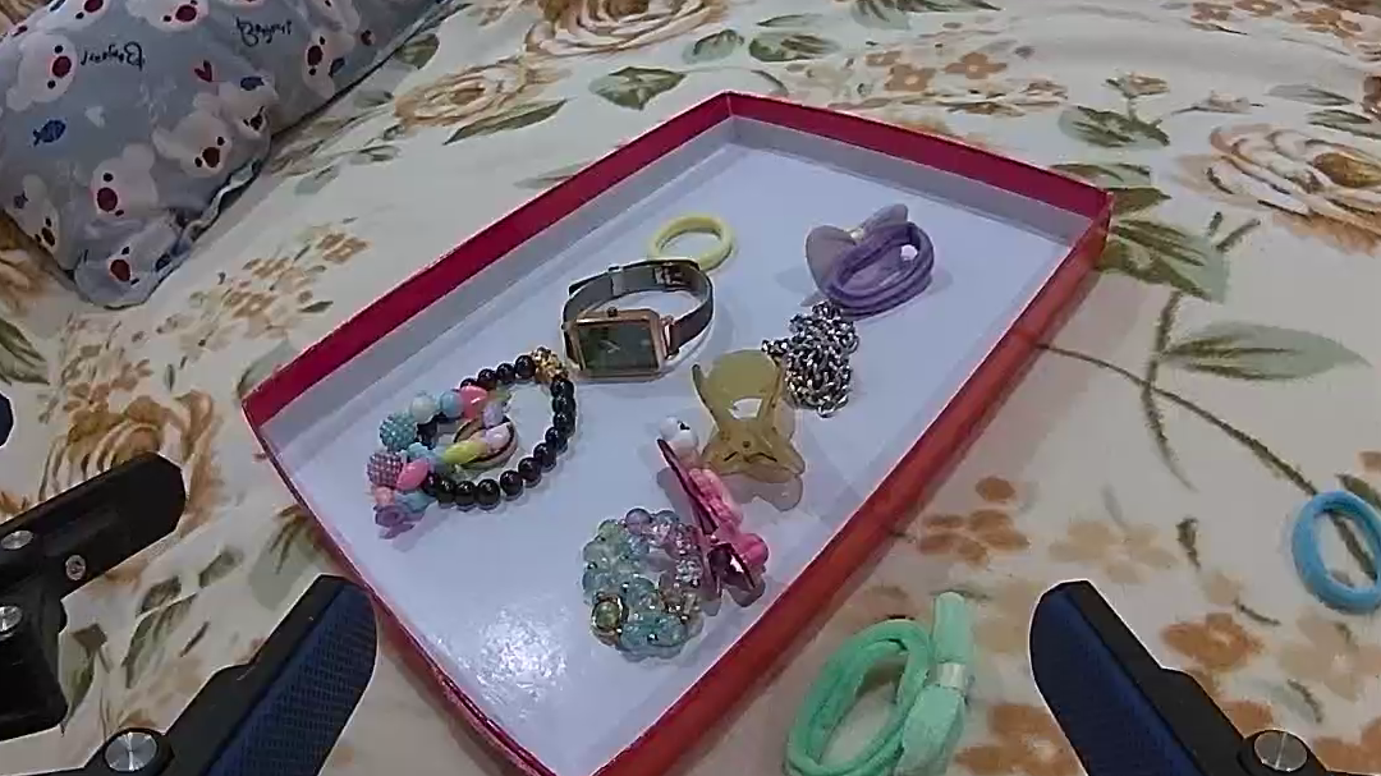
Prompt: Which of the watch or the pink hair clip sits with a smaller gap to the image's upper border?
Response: the watch

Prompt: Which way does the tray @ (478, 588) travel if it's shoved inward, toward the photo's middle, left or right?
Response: right

